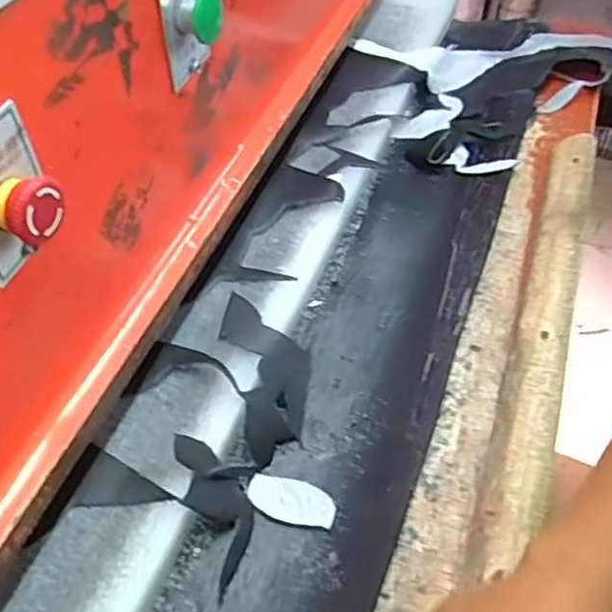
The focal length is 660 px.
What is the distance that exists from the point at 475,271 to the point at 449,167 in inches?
6.78

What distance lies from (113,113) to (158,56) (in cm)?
6.9

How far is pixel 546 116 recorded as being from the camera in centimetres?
77.1

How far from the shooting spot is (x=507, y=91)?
80.3cm

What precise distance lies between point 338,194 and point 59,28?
361 mm

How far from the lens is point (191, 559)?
488 mm

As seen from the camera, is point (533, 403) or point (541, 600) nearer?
point (541, 600)

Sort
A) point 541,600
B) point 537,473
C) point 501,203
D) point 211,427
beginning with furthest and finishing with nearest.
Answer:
point 501,203 > point 211,427 > point 537,473 > point 541,600

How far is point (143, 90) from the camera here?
1.482ft

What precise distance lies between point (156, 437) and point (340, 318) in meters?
0.206

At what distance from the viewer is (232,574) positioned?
0.484 meters

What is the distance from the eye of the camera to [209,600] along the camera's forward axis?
473 millimetres

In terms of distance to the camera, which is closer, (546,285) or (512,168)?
(546,285)

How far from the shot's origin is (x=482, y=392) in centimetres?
55.5

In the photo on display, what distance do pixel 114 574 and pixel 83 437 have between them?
0.308 feet

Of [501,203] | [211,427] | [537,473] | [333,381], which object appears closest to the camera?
[537,473]

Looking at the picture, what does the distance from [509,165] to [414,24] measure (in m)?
0.317

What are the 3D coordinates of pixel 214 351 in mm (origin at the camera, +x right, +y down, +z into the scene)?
(-78, 38, 562)

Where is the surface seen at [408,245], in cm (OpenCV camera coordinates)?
(10.3, -6.2, 67.4)

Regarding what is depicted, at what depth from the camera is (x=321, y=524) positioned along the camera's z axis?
0.499 meters

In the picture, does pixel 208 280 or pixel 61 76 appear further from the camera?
pixel 208 280

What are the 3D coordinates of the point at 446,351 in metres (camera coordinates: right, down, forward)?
(0.119, 0.038, 0.571)

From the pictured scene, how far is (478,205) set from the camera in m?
0.677
